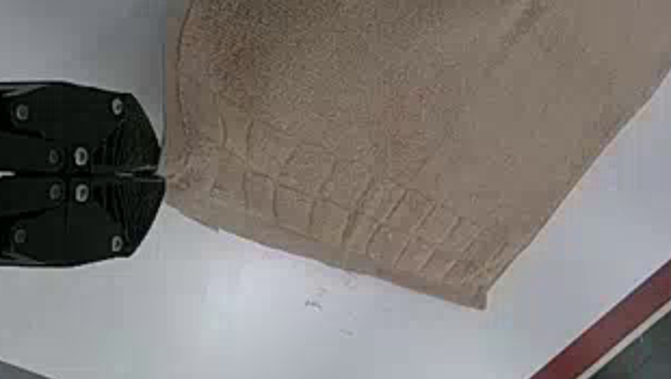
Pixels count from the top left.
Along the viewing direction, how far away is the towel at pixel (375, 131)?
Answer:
30.3 cm, roughly.
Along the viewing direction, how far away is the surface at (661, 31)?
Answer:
35.6 cm, roughly.
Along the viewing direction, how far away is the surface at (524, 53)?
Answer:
32.2 cm, roughly.
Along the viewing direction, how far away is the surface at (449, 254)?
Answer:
38.5 cm, roughly.
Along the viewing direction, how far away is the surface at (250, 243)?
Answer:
30.6 cm, roughly.
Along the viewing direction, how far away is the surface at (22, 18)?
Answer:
21.8 cm, roughly.
